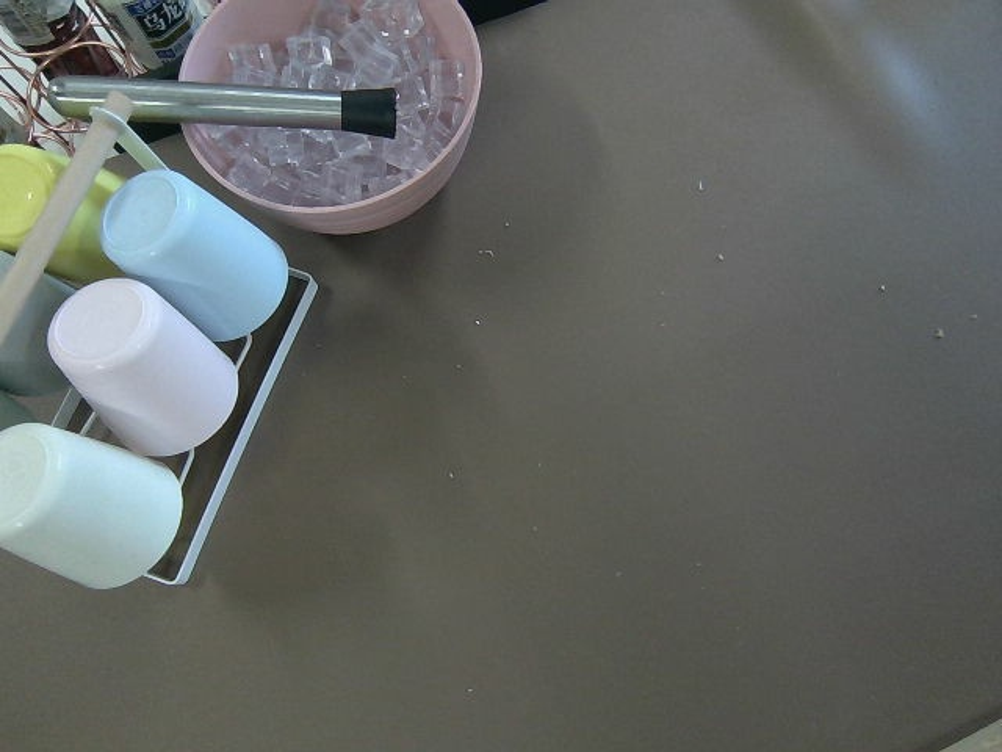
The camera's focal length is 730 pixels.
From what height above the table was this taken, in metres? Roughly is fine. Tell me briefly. It's 0.49 m up.
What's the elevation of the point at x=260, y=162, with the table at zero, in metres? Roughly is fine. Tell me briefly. Its height is 0.07 m.
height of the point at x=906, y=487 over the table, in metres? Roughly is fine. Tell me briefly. Its height is 0.00 m.
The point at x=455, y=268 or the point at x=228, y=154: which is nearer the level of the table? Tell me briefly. The point at x=455, y=268 is lower.
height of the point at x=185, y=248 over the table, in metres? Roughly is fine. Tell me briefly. Its height is 0.15 m.
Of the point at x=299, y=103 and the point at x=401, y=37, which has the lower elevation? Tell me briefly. The point at x=401, y=37 is lower.
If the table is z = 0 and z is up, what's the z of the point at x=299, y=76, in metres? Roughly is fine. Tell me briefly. It's 0.07 m up.
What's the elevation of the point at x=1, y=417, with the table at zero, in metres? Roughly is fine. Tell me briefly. Its height is 0.11 m.
